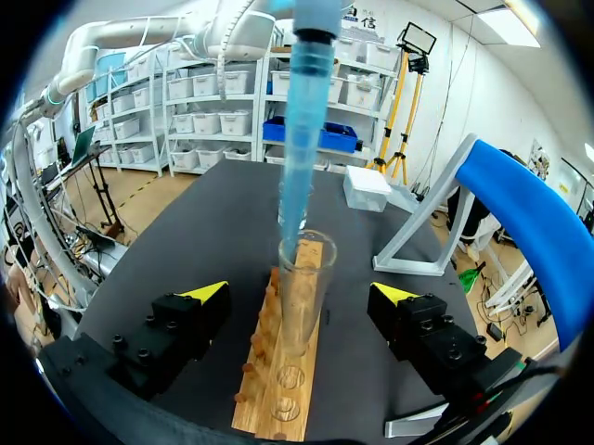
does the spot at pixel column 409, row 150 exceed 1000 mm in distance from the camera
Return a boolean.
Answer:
true
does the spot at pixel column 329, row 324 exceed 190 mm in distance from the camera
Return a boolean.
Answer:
true
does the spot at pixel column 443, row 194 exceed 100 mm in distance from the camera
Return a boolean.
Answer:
true
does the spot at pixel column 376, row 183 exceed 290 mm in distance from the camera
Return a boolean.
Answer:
true
